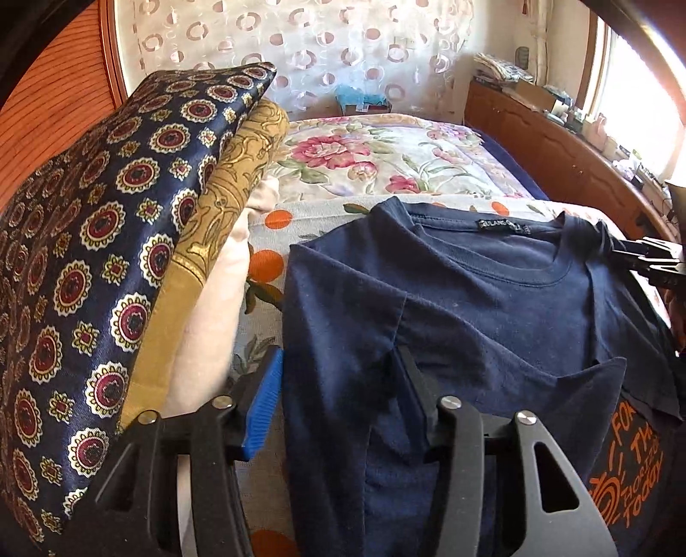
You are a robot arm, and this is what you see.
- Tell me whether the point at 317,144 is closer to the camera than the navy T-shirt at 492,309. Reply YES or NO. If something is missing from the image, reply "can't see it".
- NO.
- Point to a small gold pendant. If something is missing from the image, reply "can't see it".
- can't see it
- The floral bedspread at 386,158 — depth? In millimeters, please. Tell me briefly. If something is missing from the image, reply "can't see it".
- Around 765mm.
